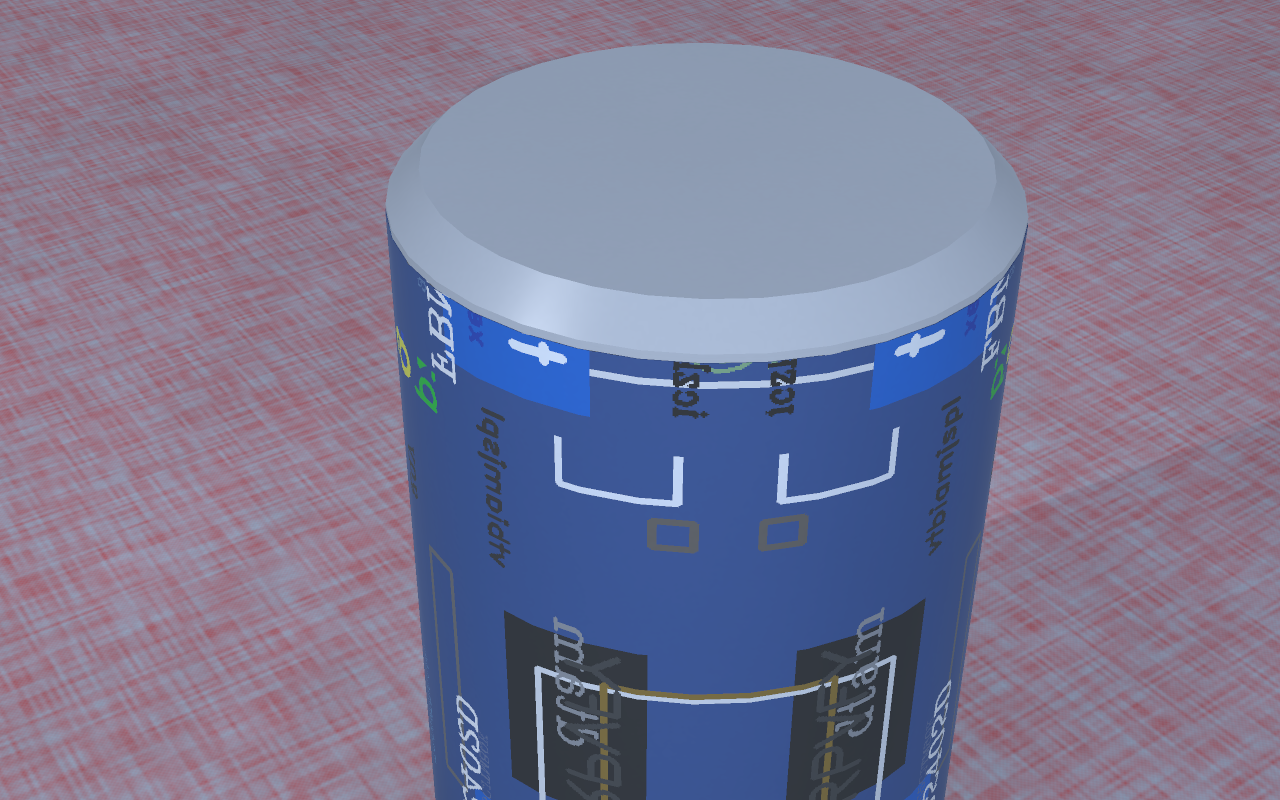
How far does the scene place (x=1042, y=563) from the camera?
0.31 meters

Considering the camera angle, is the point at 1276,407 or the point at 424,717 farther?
the point at 1276,407

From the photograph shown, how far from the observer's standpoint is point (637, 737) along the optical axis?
0.665 ft

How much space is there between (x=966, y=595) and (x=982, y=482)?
17 mm

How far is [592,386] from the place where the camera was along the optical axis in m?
0.18

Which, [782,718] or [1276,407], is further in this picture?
[1276,407]

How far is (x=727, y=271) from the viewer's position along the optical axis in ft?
0.58

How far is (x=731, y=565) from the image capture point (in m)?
0.19

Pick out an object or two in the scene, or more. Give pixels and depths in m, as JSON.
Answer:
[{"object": "can", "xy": [699, 423], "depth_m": 0.177}]

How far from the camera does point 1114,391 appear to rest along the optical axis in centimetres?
36.0

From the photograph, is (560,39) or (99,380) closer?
(99,380)

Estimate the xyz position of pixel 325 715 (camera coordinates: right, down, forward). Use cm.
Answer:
(-5.0, 5.1, 28.0)

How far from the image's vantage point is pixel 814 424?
179mm

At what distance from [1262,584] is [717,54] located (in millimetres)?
151

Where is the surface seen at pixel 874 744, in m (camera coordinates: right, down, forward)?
(0.028, 0.042, 0.212)

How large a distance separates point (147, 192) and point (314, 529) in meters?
0.15

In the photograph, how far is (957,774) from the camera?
27.0 centimetres

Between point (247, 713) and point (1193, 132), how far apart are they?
0.30 m
